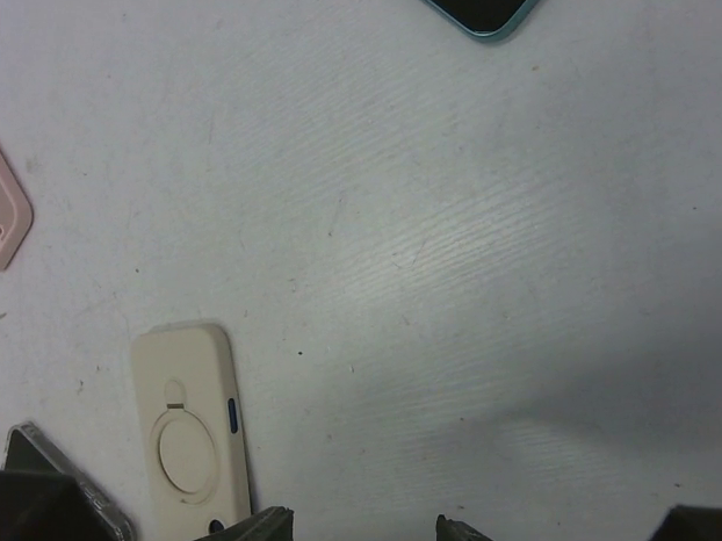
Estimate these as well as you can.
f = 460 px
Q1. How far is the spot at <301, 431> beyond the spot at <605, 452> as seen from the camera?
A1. 0.068 m

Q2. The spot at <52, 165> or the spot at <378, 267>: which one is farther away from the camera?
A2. the spot at <52, 165>

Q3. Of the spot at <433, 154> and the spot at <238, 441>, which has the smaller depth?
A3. the spot at <433, 154>

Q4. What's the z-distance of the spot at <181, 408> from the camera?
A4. 0.269 m

